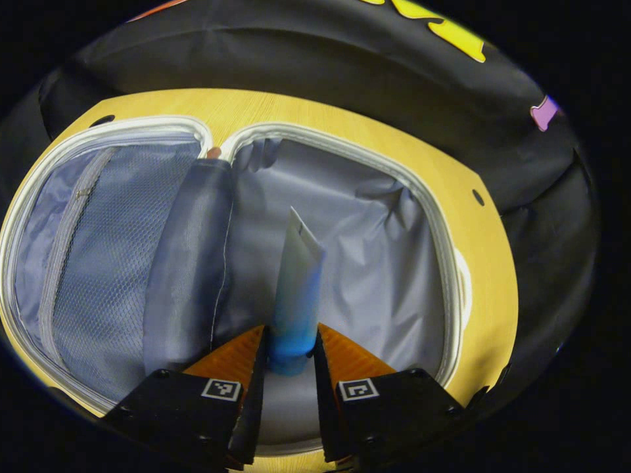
[request] Roughly how far is point (250, 337) from the open suitcase near (329, 141) in the actual scene (millimetres)?
[reply] Around 203 millimetres.
[request] Roughly how far is point (306, 86) from point (443, 282) in the actual scene (millimetres)?
[reply] Around 425 millimetres.
[request] Roughly how far is point (368, 207) from point (192, 310) in the actual scene (millimetres)?
[reply] Around 210 millimetres.
[request] Roughly how far is point (186, 315) from point (255, 275) in the actual scene (millimetres)?
[reply] Around 80 millimetres.
[request] Depth estimate for the open suitcase near (329, 141), please. In millimetres, please.
[reply] The open suitcase near (329, 141) sits about 189 millimetres away.
[request] is point (255, 275) further away than 100 millimetres from cam
Yes or no?
[reply] yes
